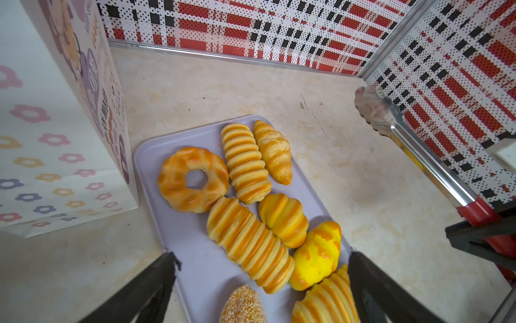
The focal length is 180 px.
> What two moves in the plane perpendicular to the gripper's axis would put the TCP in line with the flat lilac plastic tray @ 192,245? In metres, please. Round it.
left: 0.10 metres, down: 0.13 metres
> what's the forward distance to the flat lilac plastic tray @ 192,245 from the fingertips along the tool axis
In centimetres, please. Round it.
about 12 centimetres
